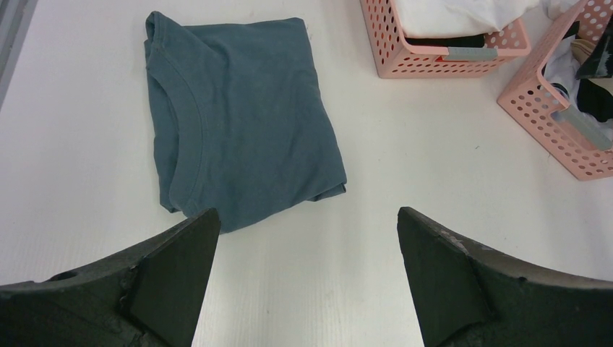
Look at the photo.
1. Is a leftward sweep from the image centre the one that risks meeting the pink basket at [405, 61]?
No
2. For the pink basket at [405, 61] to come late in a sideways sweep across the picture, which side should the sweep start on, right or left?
Left
